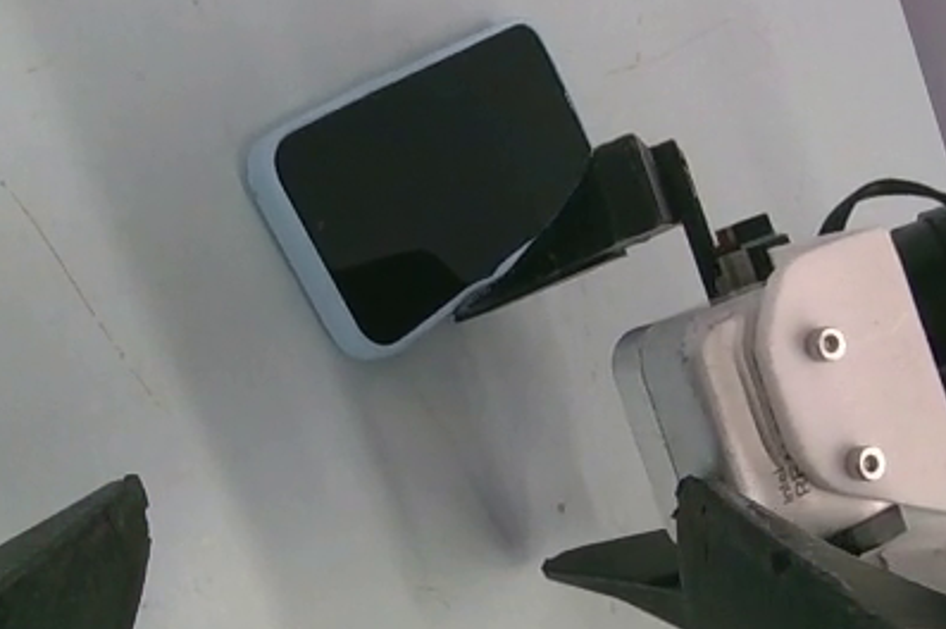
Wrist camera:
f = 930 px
**Lateral shift needed to align the end effector with the phone?**
Looks like 0.3 centimetres left.

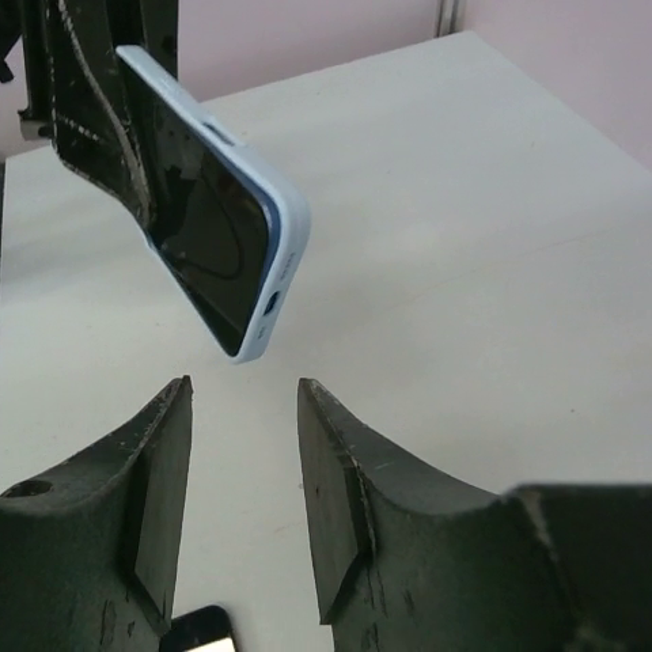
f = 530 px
**Lateral shift needed to align the end effector with the phone at pixel 231,227?**
Looks like 0.5 centimetres left.

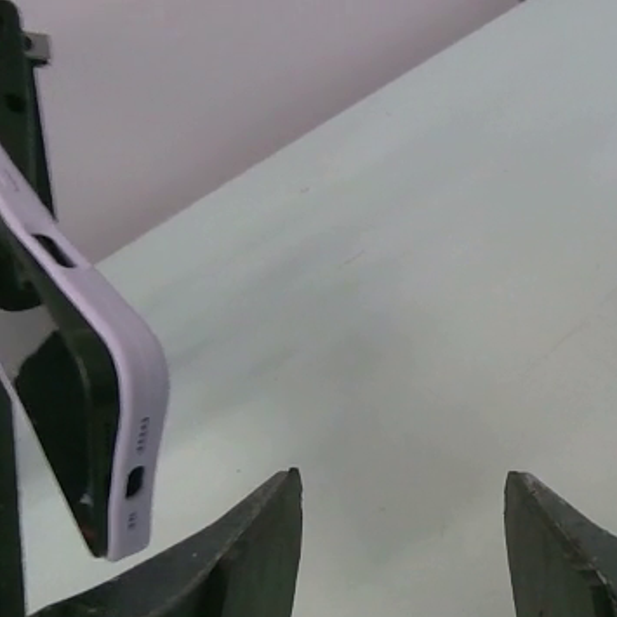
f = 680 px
**Lateral shift needed to align the end effector with the phone?**
Looks like 7.2 centimetres left.

